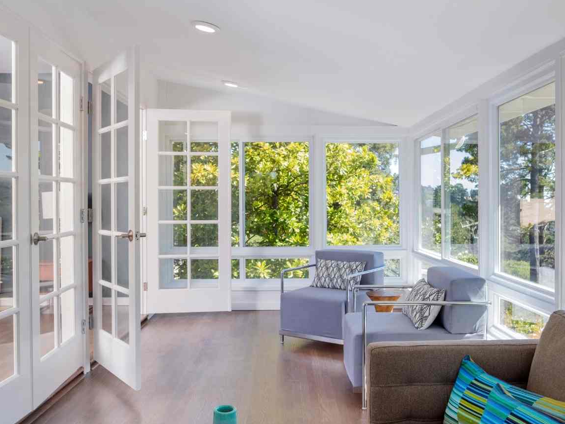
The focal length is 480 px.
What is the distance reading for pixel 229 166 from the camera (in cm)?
514

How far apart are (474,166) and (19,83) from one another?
3.25m

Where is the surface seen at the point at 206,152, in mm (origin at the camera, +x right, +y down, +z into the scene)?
(-813, -637, 5176)

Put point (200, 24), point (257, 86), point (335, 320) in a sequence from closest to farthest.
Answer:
point (200, 24), point (335, 320), point (257, 86)

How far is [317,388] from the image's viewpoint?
10.4 ft

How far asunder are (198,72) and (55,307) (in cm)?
273

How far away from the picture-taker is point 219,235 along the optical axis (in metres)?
5.10

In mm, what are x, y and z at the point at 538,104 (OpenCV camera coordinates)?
(1571, -660, 2844)

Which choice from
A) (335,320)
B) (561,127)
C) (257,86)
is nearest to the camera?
(561,127)

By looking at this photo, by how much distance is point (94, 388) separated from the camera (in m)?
3.22

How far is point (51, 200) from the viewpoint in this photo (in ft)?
10.1

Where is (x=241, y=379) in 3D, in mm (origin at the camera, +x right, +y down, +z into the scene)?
(-285, 1180, 3364)

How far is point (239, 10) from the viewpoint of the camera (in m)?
2.92

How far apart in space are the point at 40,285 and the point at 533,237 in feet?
9.89

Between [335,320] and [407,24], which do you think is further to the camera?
[335,320]

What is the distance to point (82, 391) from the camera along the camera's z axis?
10.4ft

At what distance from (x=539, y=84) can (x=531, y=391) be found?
1943mm

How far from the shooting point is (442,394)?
178 centimetres

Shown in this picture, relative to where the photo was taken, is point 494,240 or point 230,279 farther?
point 230,279

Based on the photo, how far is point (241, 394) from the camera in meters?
3.09

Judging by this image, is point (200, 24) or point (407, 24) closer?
point (407, 24)

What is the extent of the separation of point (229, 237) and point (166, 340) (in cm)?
125

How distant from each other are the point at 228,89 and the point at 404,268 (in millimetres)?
3009
